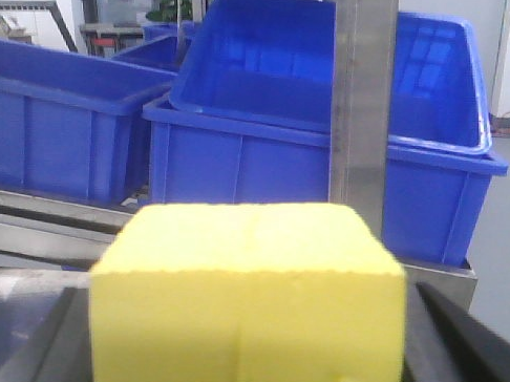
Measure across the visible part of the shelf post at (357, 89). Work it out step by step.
True size ≈ 5.9 cm
Edge pixels: (332, 89), (390, 91)
Size in the image = √((390 - 332)² + (91 - 89)²) = 58 px
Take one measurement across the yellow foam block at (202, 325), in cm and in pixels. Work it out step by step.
True size ≈ 4.7 cm
Edge pixels: (90, 325), (404, 325)
Size in the image = 404 - 90 = 314 px
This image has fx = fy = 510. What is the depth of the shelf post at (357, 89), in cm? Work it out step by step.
Depth = focal length · true size / size in the image = 510 · 5.9 / 58 = 51.9 cm
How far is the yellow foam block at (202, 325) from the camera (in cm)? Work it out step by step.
Depth = focal length · true size / size in the image = 510 · 4.7 / 314 = 7.6 cm
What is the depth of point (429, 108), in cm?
88.4
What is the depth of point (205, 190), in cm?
69.8
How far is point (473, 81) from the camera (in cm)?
70.8
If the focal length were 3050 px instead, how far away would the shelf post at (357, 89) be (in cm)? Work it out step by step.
Depth = focal length · true size / size in the image = 3050 · 5.9 / 58 = 310.3 cm
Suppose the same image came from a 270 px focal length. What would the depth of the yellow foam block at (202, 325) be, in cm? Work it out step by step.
Depth = focal length · true size / size in the image = 270 · 4.7 / 314 = 4.0 cm
